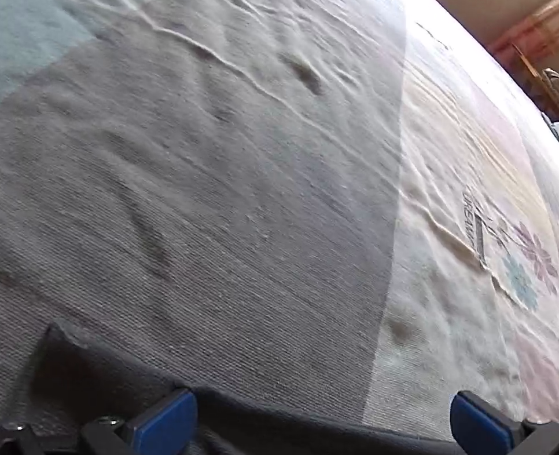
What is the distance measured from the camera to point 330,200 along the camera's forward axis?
0.272m

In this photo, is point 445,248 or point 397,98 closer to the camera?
point 445,248

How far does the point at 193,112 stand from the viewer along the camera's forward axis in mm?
245

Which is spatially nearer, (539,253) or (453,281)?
(453,281)

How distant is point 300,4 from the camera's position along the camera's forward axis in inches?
17.30

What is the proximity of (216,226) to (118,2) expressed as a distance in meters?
0.190

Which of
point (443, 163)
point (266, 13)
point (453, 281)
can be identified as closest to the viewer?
point (453, 281)

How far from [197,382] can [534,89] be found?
6.927 ft

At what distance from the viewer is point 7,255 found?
5.76 inches

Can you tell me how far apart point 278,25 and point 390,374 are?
0.317m

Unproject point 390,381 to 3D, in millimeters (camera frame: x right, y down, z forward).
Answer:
(62, 85, 225)

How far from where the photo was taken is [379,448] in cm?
17.9

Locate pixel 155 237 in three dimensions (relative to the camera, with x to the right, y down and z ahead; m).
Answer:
(-0.056, 0.004, 0.189)

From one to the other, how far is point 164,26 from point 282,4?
18.4cm

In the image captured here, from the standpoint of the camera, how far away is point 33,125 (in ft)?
0.595

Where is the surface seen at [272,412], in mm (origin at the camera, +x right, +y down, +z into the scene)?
(-4, 74, 164)

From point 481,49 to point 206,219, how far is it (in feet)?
4.604

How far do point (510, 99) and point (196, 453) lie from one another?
1.161m

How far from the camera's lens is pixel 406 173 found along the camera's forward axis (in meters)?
0.355

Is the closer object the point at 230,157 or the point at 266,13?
the point at 230,157

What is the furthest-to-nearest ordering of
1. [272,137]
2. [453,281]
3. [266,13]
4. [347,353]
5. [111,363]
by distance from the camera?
[266,13] → [453,281] → [272,137] → [347,353] → [111,363]

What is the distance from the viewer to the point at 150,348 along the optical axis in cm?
16.1

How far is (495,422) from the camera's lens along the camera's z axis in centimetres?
9.9
